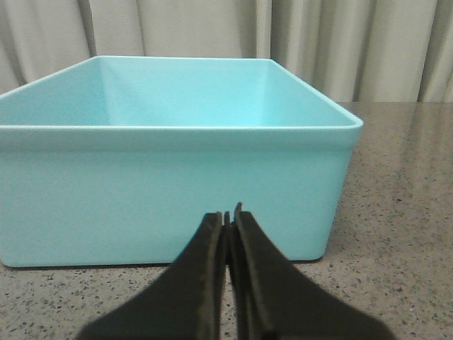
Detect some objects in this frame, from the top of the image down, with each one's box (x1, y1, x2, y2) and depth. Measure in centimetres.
- beige curtain: [0, 0, 453, 101], 69.4 cm
- light blue plastic bin: [0, 57, 362, 266], 19.7 cm

